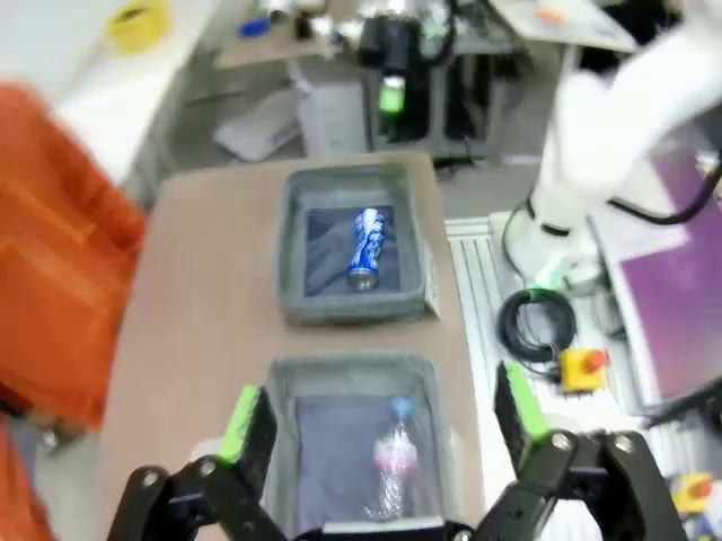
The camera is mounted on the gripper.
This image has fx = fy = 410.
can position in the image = (363, 242)
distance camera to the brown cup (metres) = Brown cup not found
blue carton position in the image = Not found
